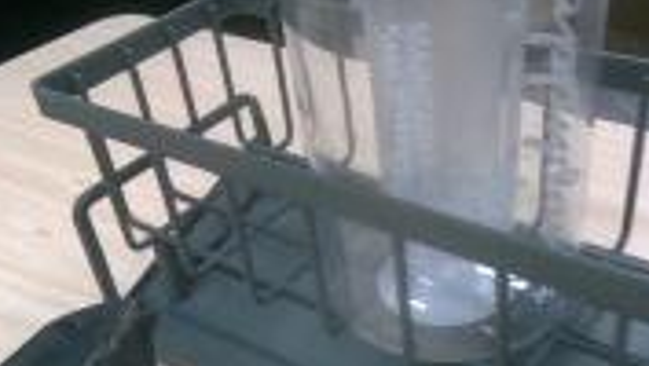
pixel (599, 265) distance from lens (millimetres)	147
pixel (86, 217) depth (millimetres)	273
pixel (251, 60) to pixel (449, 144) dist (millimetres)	351
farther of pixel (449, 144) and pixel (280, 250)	pixel (280, 250)
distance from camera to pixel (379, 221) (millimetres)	179
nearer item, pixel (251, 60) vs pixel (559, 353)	pixel (559, 353)
